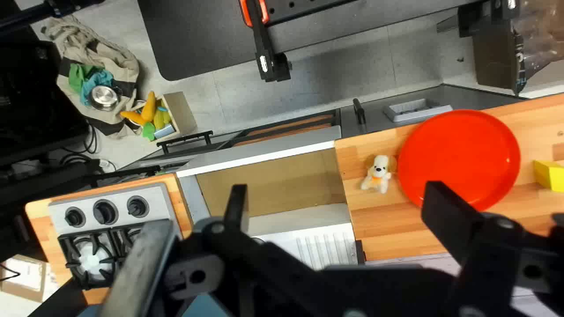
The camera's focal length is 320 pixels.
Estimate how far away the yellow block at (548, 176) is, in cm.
50.3
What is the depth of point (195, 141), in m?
1.12
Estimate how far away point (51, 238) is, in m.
0.78
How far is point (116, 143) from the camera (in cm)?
140.3
